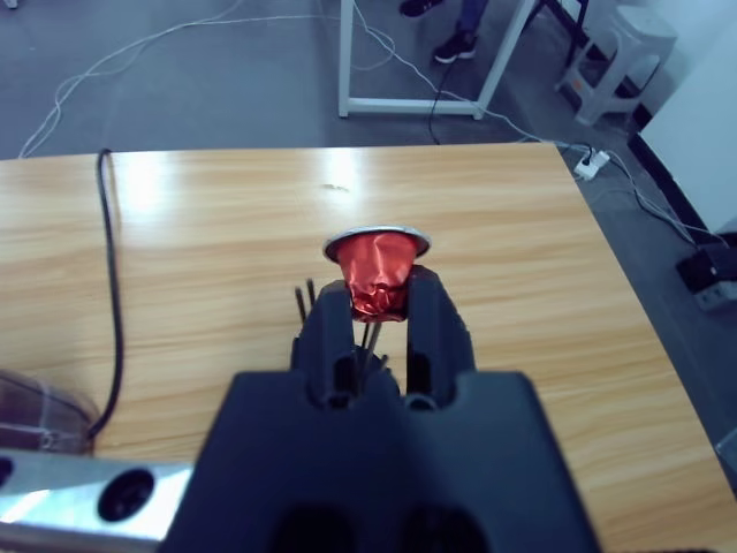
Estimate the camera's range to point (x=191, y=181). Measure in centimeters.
43.4 cm.
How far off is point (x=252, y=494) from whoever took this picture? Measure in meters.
0.043 m.
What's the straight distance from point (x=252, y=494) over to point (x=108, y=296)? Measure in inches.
16.2 in.
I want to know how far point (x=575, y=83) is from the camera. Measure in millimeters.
1877 mm.
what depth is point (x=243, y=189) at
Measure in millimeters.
438 mm.
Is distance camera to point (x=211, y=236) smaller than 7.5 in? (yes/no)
No.
